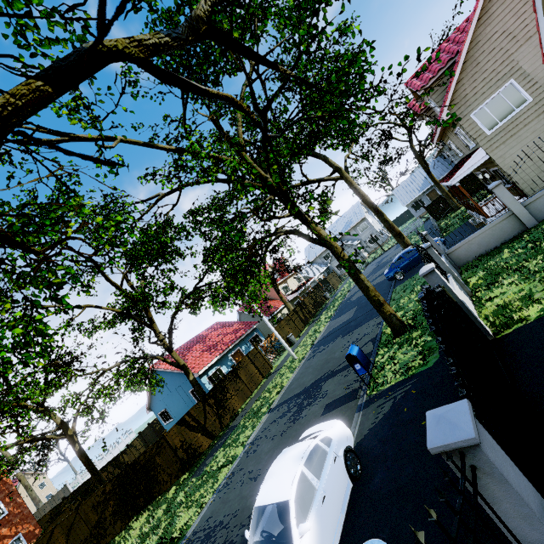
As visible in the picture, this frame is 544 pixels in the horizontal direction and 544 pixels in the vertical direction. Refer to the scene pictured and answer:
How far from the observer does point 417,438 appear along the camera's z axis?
6.14 m

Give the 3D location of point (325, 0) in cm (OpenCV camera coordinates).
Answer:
(94, -479, 479)

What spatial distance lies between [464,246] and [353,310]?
35.0ft

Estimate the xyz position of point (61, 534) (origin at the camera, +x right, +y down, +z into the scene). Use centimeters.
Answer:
(-1085, 1353, 1403)

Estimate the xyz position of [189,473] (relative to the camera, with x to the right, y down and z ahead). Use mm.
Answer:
(-4513, 10994, 14812)

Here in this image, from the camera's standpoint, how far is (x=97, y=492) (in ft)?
47.8

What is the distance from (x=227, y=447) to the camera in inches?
564

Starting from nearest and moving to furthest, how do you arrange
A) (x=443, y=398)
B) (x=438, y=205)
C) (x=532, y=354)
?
(x=532, y=354), (x=443, y=398), (x=438, y=205)

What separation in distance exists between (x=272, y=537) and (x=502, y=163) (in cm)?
1805

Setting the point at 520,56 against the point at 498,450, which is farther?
the point at 520,56

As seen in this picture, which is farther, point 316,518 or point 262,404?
point 262,404

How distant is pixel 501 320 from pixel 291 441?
26.3 feet

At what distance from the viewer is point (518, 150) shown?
44.1ft

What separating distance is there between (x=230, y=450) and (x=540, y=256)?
15310 millimetres

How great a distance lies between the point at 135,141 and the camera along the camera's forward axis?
10.1 m

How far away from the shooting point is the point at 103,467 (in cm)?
2572

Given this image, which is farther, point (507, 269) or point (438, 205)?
point (438, 205)

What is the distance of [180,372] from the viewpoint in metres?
25.0

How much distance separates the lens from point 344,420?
29.8 ft

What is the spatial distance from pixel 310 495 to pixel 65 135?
37.7ft

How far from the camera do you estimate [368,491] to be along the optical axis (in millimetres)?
5895

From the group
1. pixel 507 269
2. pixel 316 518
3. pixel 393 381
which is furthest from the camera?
pixel 507 269

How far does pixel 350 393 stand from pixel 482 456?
8.72 m
